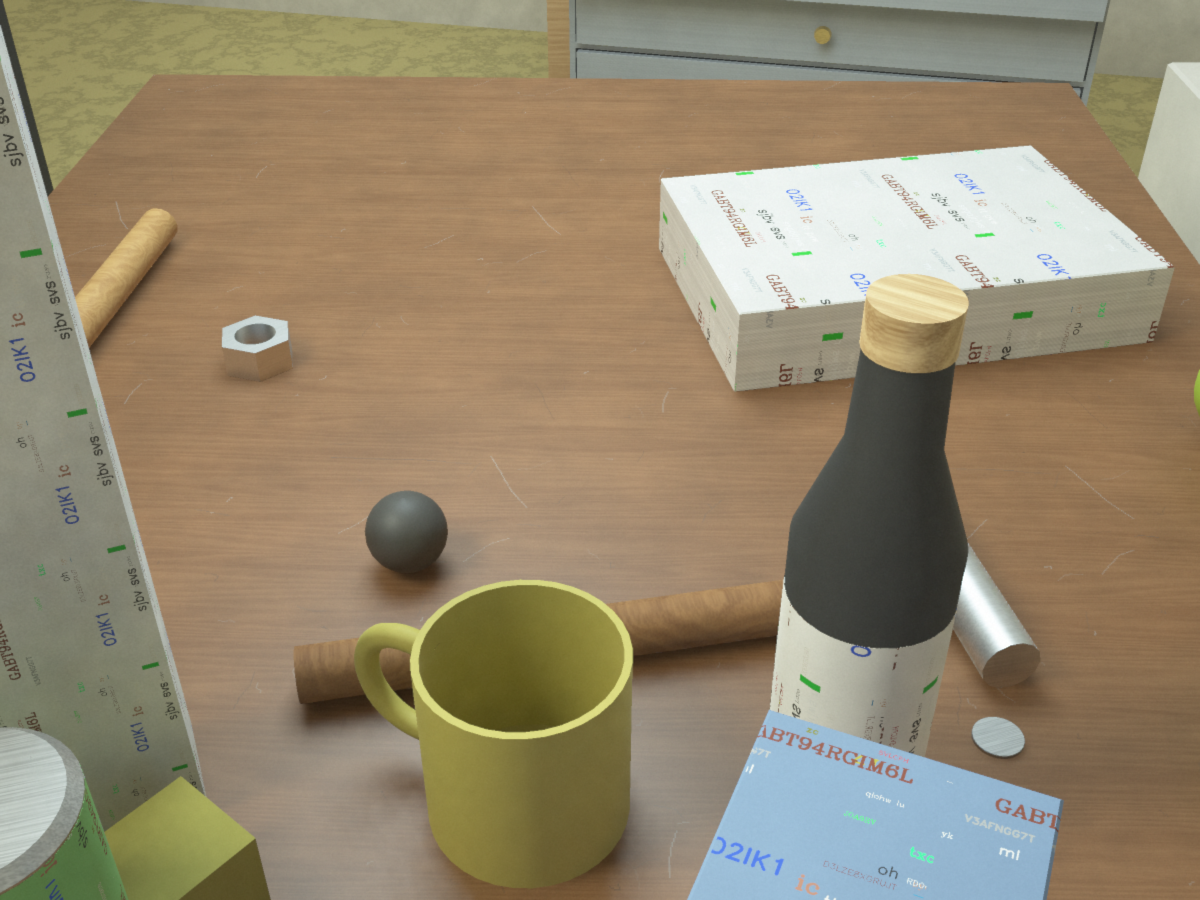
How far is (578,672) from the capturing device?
1.722ft

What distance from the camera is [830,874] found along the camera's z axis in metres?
0.27

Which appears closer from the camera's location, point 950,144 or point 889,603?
point 889,603

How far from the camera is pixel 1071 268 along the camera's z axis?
2.539 ft

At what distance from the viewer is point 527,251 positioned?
908 millimetres

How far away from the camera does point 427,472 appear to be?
701 millimetres

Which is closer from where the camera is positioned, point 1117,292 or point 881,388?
point 881,388

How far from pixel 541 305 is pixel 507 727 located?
0.36 meters

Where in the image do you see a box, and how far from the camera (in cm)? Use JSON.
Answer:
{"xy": [873, 220], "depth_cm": 82.6}

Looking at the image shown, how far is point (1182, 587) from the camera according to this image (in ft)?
2.05

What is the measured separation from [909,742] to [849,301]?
0.34m

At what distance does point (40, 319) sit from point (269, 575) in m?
0.27

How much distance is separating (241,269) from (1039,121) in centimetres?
66.8

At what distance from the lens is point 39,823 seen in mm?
367

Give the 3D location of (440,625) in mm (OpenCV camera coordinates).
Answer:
(-60, 67, 493)

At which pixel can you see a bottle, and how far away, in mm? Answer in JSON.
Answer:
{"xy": [880, 534], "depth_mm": 413}

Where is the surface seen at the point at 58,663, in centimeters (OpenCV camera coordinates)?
(-18.7, 7.4, 45.0)

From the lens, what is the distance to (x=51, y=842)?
1.195 ft

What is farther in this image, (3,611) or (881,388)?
(3,611)
